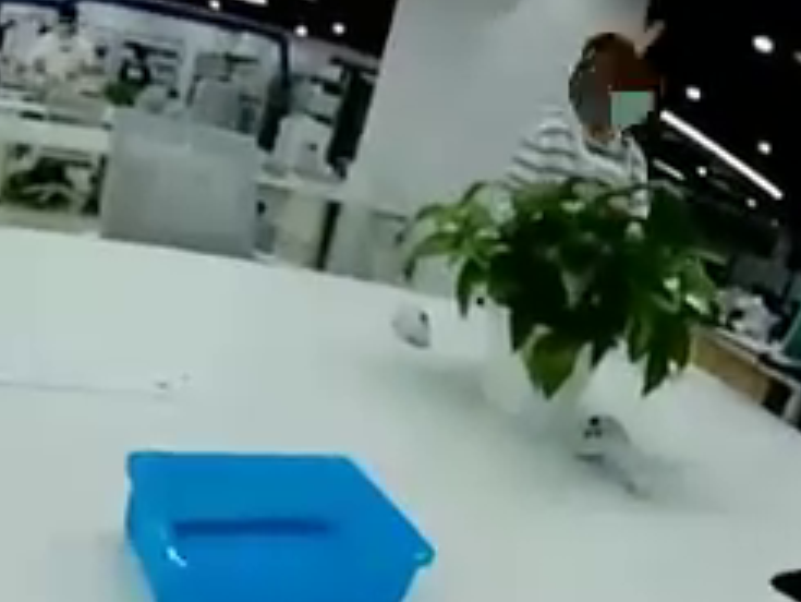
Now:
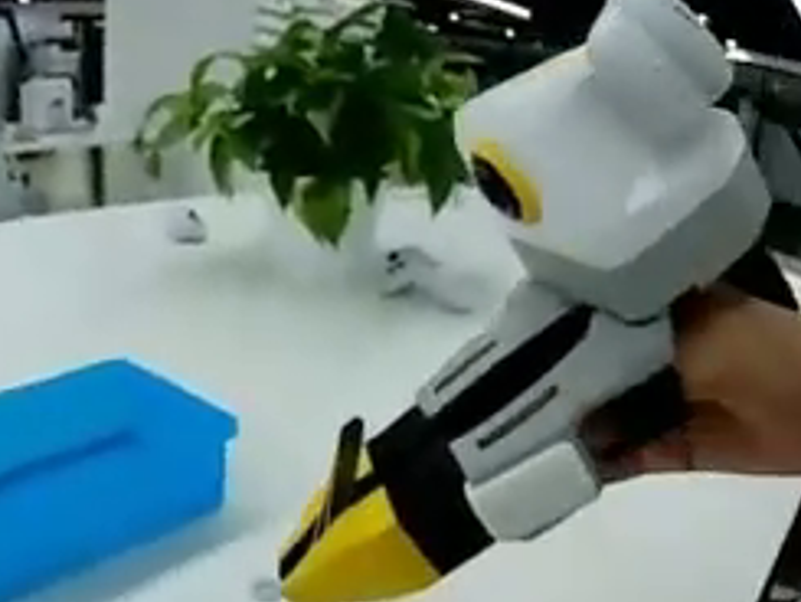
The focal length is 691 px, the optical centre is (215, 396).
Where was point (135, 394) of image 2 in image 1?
[352, 494]
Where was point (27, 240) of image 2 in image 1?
[267, 289]
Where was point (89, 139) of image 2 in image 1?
[333, 192]
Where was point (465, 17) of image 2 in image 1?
[712, 175]
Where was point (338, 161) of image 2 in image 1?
[576, 323]
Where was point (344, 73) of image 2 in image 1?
[604, 243]
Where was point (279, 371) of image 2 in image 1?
[467, 500]
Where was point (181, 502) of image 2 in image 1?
out of view
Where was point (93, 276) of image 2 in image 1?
[320, 348]
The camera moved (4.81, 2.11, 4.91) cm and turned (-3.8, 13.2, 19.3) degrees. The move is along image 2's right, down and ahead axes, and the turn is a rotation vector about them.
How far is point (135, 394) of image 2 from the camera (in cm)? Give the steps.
Same point in image 1: (352, 494)
Lens distortion: small
Without the rotation = (352, 494) rotated by (3.8, -13.2, -19.3) degrees = (210, 424)
Parallax in x = 210 − 135 = 75 px
Pixels from centre = 210 − 215 = -5 px
Depth = (focal length × move right − pixels from centre × move ahead) / parallax = (691 × 4.81 − (-5) × 4.91) / 75 = (3323.71 − (-24.55)) / 75 = 3348.26 / 75 = 44.6 cm
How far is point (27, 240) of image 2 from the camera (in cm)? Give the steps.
Same point in image 1: (267, 289)
Lens distortion: too large to triangulate
Depth by eye ≈ 100.3 cm
